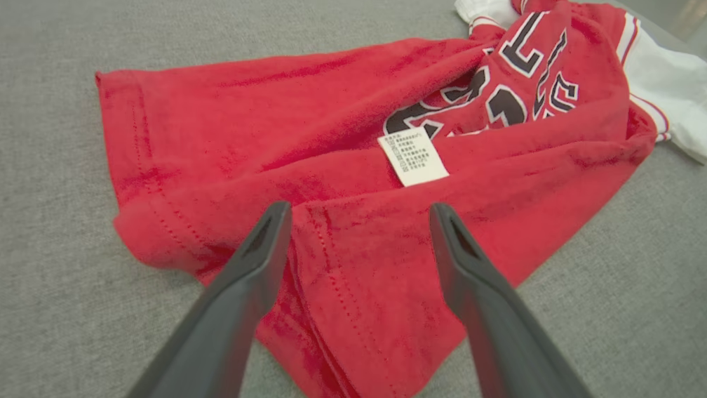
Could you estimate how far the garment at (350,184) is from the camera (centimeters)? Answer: 14 centimeters.
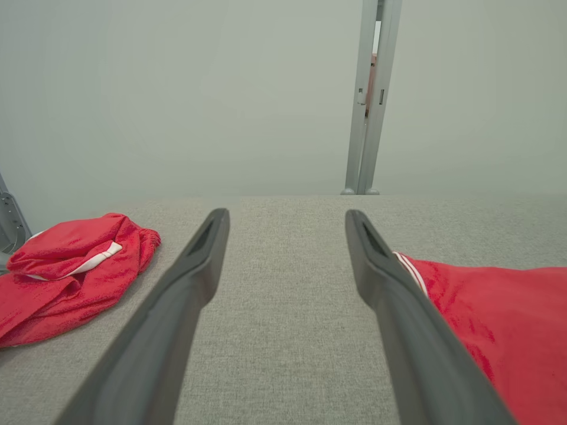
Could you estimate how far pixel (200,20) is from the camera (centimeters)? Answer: 59 centimeters.
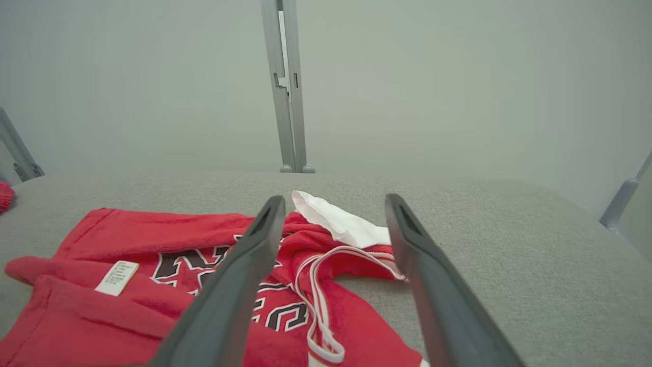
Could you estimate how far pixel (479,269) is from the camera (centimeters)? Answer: 25 centimeters.
